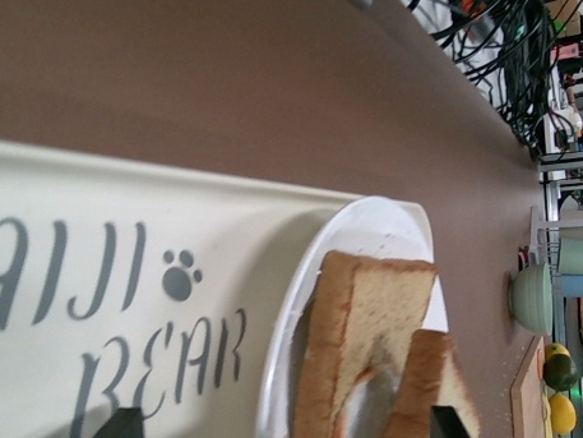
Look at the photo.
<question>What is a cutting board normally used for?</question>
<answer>It gives a surface for chopping and slicing food.</answer>
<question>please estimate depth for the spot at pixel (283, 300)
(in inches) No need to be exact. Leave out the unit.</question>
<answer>9</answer>
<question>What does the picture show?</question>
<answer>A close, sideways view of a cream tray with lettering and a paw print, holding a white dish of bread slices on a brown table, with cables, bowls and fruit in the background.</answer>
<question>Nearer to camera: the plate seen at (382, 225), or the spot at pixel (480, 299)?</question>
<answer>plate seen at (382, 225)</answer>
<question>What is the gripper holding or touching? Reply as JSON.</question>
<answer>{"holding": null, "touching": null}</answer>
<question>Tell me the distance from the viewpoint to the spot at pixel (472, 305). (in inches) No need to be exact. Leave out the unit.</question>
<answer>23</answer>
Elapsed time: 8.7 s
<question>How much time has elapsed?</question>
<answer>8.7 seconds</answer>
